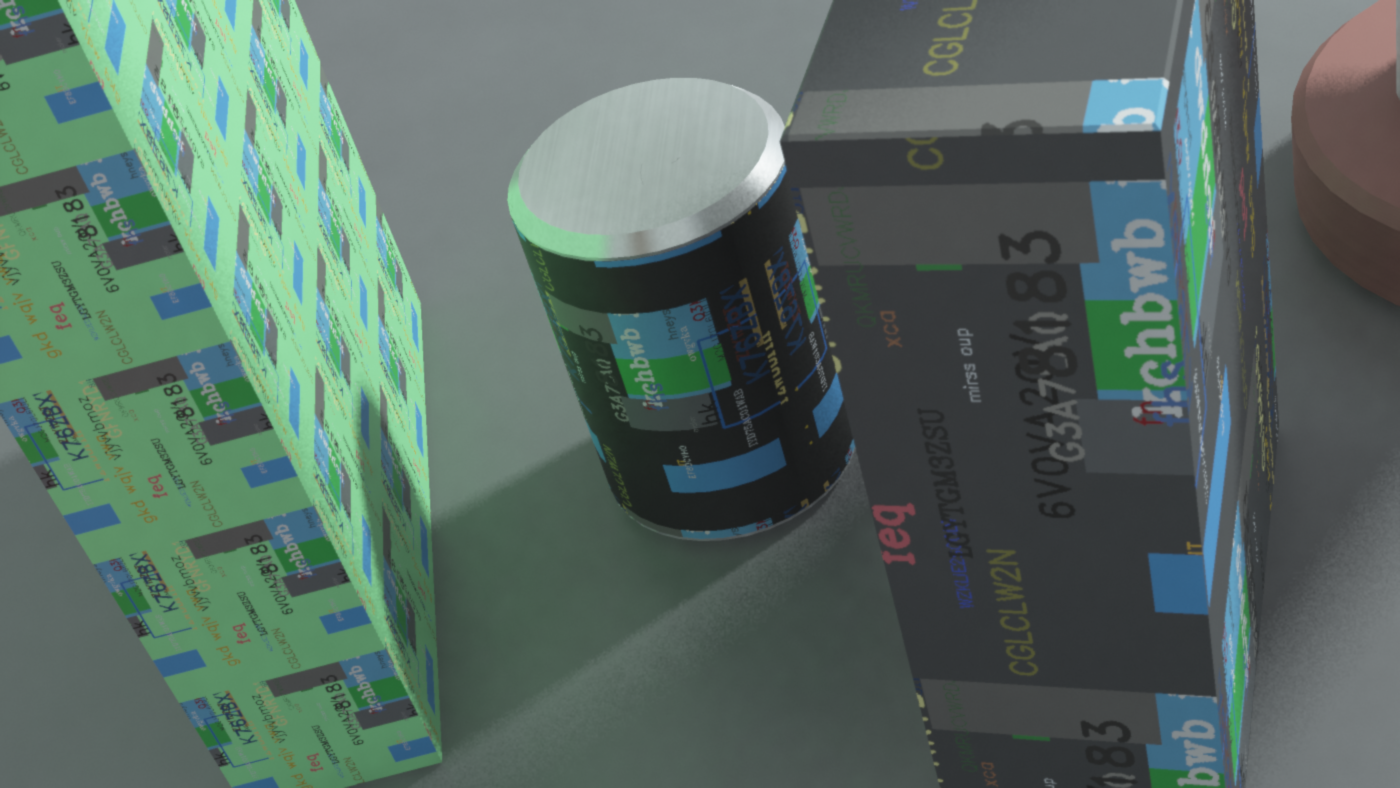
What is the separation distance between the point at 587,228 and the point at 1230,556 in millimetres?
175

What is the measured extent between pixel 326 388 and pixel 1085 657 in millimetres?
208

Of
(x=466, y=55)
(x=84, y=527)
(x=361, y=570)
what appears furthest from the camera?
(x=466, y=55)

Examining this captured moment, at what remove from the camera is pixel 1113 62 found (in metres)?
0.34

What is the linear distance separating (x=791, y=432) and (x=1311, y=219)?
17.2 cm

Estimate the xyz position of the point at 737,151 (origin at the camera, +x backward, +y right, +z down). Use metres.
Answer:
(-0.517, 0.009, -0.061)

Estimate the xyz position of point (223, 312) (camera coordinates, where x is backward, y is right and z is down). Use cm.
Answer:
(-44.1, -10.2, -1.7)

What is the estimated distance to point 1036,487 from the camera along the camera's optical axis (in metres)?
0.38

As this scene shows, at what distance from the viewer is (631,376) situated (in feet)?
1.74

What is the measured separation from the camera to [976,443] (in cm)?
37.9

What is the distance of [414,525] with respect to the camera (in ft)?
1.91

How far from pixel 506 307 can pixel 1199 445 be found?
33.8cm

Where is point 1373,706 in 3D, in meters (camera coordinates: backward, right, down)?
(-0.484, 0.159, 0.074)

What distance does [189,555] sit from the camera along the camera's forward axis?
1.569 feet

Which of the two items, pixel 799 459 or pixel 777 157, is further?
pixel 799 459

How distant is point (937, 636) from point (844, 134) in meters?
0.13

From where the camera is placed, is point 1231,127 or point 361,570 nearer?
point 1231,127

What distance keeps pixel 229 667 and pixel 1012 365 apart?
0.23 meters

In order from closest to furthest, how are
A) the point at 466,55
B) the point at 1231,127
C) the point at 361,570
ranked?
the point at 1231,127 < the point at 361,570 < the point at 466,55

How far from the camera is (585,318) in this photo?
1.715 feet

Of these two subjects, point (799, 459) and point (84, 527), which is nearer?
point (84, 527)

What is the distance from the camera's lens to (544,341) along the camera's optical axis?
65.7 centimetres

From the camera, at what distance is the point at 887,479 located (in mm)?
392
